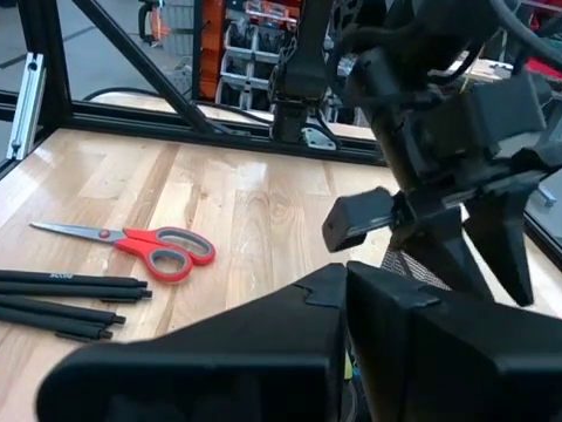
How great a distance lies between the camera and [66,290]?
0.346 metres

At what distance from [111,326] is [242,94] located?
2014 mm

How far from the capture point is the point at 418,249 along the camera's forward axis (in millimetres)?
254

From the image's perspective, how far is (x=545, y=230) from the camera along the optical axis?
0.546 metres

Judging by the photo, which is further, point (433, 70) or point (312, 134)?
point (312, 134)

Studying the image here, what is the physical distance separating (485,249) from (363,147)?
1.525ft

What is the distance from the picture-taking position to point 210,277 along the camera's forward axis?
0.394 metres

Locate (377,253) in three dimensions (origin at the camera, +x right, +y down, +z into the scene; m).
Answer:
(0.121, 0.053, 0.465)

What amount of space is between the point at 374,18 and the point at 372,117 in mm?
80

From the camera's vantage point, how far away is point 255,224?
18.86 inches

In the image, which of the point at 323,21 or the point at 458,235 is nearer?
the point at 458,235

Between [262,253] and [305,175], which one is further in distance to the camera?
[305,175]

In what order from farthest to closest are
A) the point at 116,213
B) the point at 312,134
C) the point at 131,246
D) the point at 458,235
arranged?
the point at 312,134
the point at 116,213
the point at 131,246
the point at 458,235

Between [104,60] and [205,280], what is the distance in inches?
133.75

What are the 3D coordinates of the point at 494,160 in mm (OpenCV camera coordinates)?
(142, -34, 242)

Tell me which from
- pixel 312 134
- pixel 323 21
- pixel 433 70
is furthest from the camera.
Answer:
pixel 312 134

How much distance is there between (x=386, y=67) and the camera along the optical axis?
26.2cm

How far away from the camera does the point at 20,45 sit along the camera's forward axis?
3.371 meters

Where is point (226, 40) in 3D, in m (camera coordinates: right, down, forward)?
(-0.292, -0.923, 2.073)

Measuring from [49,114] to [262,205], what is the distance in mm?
361

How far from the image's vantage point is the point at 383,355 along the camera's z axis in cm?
7.0

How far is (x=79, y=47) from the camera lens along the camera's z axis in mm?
3360

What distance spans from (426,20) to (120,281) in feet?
1.076
